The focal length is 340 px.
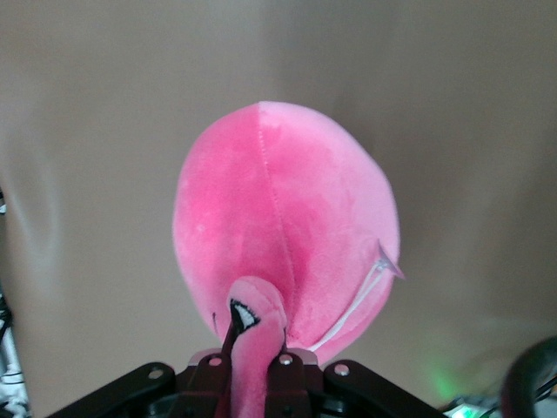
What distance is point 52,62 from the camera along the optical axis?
0.469 metres

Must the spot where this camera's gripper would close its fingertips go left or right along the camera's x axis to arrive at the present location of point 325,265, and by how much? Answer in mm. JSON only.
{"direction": "right", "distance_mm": 35}

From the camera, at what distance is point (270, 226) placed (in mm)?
186

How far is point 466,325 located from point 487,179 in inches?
13.08

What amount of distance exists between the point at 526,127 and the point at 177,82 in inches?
21.66

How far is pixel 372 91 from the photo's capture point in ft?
1.650

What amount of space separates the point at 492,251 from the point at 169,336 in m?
0.660

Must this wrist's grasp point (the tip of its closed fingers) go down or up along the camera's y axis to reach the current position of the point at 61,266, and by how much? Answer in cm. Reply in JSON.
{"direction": "down", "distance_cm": 4.4}

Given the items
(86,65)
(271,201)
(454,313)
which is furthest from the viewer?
(454,313)

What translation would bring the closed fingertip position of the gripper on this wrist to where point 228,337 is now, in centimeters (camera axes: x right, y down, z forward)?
(-1.0, -0.9, -3.0)

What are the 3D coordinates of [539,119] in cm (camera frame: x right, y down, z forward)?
(41.3, -14.5, 53.2)

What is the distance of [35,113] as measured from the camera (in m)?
0.497

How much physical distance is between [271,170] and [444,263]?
1.847ft

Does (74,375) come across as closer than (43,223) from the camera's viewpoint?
No

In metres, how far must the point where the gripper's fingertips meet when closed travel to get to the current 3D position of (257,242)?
0.047

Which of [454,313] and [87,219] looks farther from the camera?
[454,313]

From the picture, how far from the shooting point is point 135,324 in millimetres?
673

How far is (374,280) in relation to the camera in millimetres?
186

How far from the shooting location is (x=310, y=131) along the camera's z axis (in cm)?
21.2

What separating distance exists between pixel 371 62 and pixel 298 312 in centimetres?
43.1

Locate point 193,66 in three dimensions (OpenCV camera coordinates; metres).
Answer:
(-0.124, -0.206, 0.479)

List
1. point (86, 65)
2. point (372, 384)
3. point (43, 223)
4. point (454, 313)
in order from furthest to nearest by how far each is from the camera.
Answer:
1. point (454, 313)
2. point (43, 223)
3. point (86, 65)
4. point (372, 384)

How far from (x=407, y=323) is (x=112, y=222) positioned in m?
0.610

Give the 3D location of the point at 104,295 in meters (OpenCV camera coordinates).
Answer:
(-0.338, 0.163, 0.640)

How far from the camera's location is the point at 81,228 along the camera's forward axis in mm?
580

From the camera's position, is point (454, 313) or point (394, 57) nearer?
point (394, 57)

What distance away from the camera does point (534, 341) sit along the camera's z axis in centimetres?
74.6
